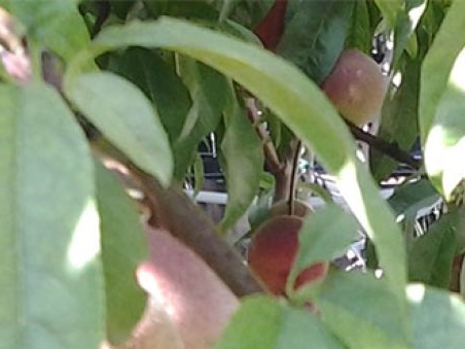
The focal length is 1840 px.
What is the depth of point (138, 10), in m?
0.579
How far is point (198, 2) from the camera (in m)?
0.585
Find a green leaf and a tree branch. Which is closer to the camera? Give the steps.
Green leaf: pixel (12, 310), depth ≈ 32.6 cm
Tree branch: pixel (197, 233), depth ≈ 48.0 cm
Comparison: 32.6 < 48.0
Closer: green leaf
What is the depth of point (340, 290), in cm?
40.4
